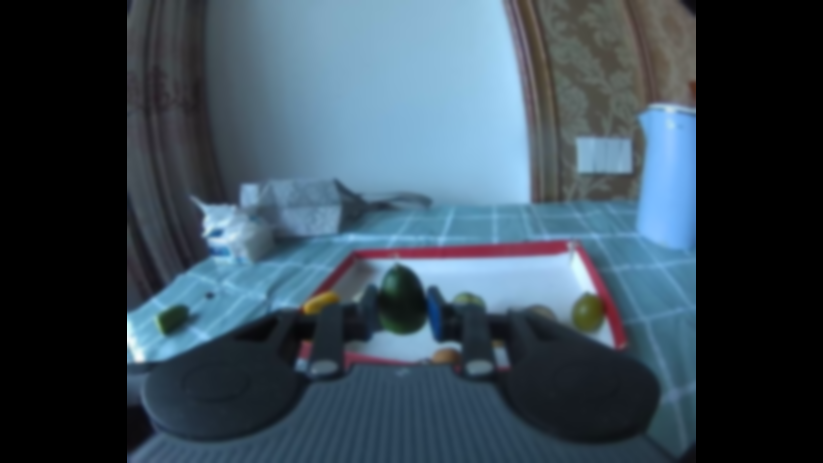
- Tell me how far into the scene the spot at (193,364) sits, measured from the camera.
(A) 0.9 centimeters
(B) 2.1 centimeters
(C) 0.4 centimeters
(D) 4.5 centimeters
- (D) 4.5 centimeters
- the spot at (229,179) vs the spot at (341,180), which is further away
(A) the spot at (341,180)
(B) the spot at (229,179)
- (B) the spot at (229,179)
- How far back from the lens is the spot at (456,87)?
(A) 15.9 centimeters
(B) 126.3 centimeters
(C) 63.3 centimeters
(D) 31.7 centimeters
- (C) 63.3 centimeters
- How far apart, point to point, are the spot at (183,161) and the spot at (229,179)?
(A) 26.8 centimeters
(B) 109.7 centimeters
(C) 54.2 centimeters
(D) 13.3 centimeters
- (A) 26.8 centimeters
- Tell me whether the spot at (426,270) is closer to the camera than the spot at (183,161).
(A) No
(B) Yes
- (B) Yes
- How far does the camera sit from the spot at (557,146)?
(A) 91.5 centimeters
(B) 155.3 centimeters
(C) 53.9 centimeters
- (C) 53.9 centimeters
